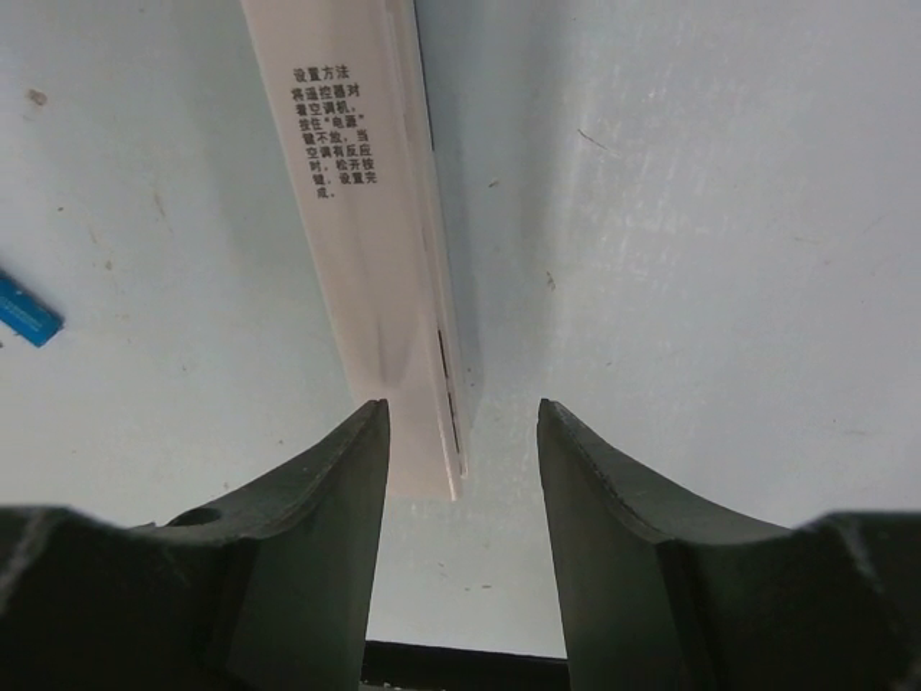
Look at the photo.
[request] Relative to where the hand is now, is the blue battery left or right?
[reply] Left, no doubt.
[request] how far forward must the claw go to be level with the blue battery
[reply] The blue battery: 3.8 cm.
